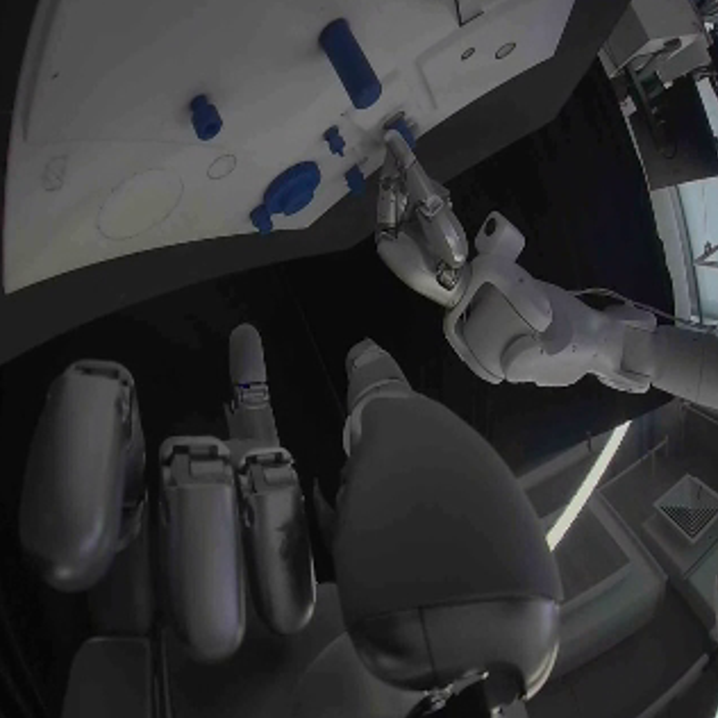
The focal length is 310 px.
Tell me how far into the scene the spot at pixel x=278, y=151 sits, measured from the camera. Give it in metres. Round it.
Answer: 0.22 metres.
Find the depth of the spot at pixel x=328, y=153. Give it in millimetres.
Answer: 275 millimetres.
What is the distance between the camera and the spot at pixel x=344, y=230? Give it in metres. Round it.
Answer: 0.61 metres.
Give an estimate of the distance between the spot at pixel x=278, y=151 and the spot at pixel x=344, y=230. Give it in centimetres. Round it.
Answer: 40 centimetres.
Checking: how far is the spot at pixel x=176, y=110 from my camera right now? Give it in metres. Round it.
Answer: 0.11 metres.
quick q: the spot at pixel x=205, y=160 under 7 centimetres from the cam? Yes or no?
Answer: No.
